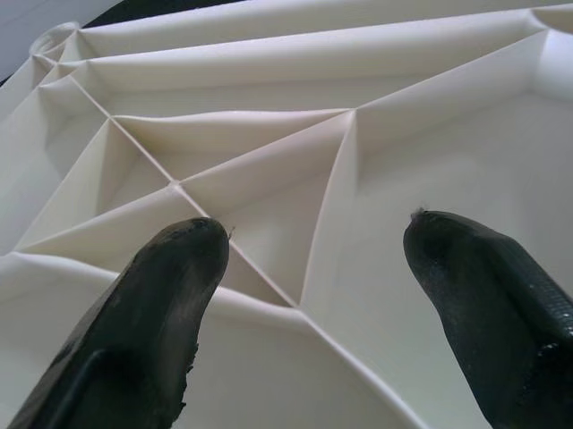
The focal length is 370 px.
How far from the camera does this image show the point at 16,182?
9.50 inches

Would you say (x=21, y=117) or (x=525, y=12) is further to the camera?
(x=21, y=117)

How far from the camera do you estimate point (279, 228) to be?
0.491ft

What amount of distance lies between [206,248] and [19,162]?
243 millimetres

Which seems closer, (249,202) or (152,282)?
(152,282)

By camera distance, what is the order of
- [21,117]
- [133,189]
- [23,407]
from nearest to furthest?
[23,407], [133,189], [21,117]

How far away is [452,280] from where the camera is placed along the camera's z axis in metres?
0.078

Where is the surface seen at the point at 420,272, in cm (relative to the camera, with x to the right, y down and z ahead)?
(3.3, 1.5, 9.0)

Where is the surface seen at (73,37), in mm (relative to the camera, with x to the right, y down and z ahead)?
(-188, -153, 311)

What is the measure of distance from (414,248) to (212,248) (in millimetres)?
51

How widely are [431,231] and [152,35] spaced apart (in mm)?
282

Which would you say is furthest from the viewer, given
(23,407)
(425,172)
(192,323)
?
(425,172)

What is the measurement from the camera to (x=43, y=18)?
348 millimetres

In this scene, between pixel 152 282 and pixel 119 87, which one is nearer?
pixel 152 282

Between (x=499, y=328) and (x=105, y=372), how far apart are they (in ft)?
0.216

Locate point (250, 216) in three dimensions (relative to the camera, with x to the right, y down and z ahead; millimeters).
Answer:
(-17, 2, 159)

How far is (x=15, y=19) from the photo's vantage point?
33.7cm

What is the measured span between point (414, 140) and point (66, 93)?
0.857 ft

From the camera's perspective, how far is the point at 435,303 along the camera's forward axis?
86 millimetres

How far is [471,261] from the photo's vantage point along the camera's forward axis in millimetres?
70

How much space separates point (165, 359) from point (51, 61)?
0.336 metres

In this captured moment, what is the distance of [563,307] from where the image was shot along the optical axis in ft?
0.185

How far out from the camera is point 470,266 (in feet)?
0.232
